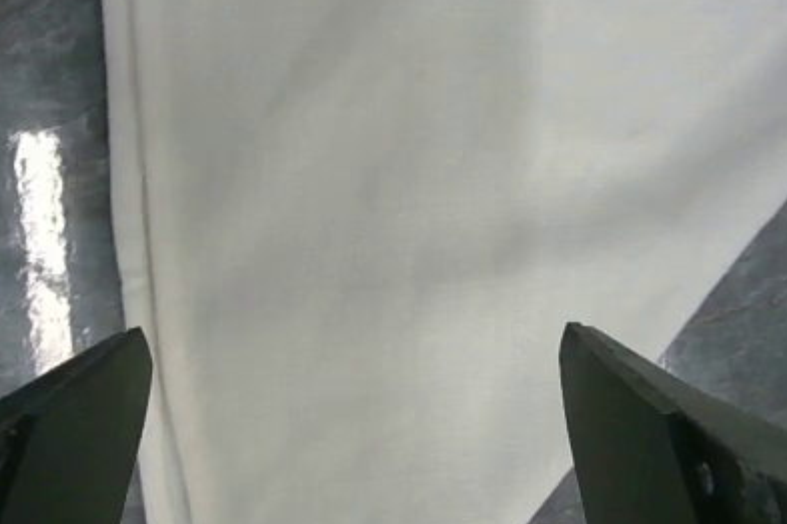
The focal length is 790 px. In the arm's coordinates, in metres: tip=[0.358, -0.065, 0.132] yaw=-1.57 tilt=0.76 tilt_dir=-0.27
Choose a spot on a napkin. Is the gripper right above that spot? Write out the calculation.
Napkin: at (471, 167)
Spot straight below the gripper: (270, 254)
Error right in the image ≈ 0.071 m
Error up in the image ≈ 0.028 m
Image right, in the arm's axes = (cos(yaw), sin(yaw)) = (cos(-1.57), sin(-1.57)) = (0.001, -1.000)
Image up, in the arm's axes = (-sin(yaw), cos(yaw)) = (1.000, 0.001)
Move = error right * image right + error up * image up = 0.071 * (0.001, -1.000) + 0.028 * (1.000, 0.001) = (0.028, -0.071) m
New position = tip + move = (0.358, -0.065) + (0.028, -0.071) = (0.386, -0.136) m
Distance to move = sqrt(0.028^2 + (-0.071)^2) = 0.076 m
Lined up (within 0.02 m)? 0.076 >= 0.02, so no
